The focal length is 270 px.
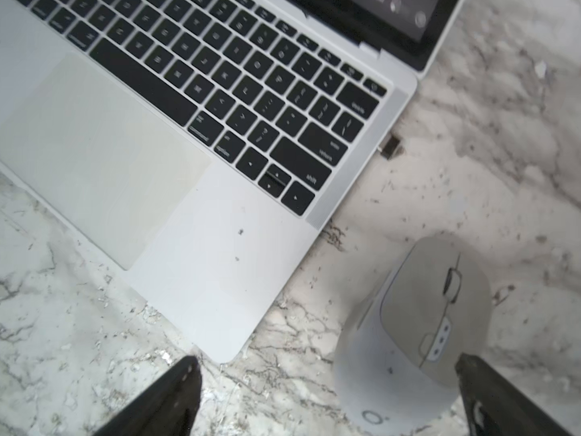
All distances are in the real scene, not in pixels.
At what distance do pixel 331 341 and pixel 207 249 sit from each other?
0.308ft

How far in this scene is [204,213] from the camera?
0.595 ft

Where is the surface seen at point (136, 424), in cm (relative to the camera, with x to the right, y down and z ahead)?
(-3.8, 4.8, 7.2)

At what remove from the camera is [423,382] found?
0.118m

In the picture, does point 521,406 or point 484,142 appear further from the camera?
point 484,142

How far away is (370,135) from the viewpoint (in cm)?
17.2

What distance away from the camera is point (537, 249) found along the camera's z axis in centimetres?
15.2

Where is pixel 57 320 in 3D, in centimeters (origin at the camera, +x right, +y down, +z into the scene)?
(-14.7, 6.2, 19.2)

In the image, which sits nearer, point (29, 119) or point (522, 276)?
point (522, 276)

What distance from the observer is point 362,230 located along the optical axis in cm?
17.1

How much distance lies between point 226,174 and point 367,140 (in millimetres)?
95

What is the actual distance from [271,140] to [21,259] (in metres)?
0.182

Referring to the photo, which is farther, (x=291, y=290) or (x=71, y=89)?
(x=71, y=89)

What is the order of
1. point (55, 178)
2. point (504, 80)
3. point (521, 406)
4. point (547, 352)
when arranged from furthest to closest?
point (55, 178) > point (504, 80) > point (547, 352) > point (521, 406)

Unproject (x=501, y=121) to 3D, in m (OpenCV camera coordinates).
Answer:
(0.144, -0.061, 0.168)

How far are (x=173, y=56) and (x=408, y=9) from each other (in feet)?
0.524

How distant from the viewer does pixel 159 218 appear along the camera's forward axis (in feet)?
0.610

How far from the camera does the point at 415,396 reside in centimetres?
12.0

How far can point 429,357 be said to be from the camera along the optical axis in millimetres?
119

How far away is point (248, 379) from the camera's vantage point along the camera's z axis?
16.8 centimetres

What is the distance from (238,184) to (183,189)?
0.037 metres

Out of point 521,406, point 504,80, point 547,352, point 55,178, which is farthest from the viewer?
point 55,178

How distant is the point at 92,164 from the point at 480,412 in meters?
0.245
